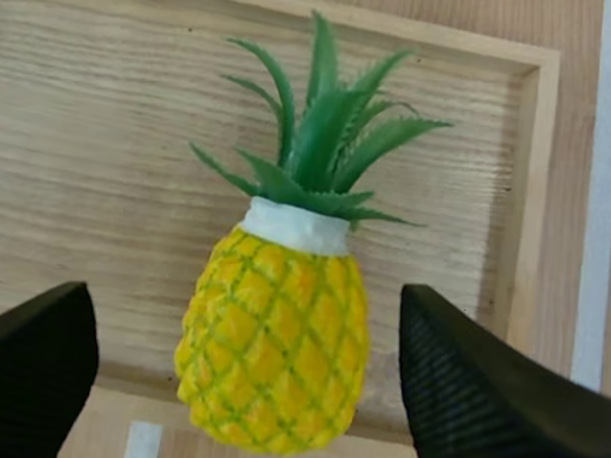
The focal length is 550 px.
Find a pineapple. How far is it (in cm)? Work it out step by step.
Position in the image: (272, 351)
Edge pixels: (221, 442), (338, 77)
Size in pixels = √((338 - 221)² + (442 - 77)²) = 383 px
Real size ≈ 11.1 cm
Depth = focal length × real size / size in pixels = 550 × 11.1 / 383 = 15.9 cm
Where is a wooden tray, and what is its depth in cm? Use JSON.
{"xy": [37, 78], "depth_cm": 21.3}
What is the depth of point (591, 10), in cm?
23.9
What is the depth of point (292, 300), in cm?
15.2
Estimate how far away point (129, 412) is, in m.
0.183
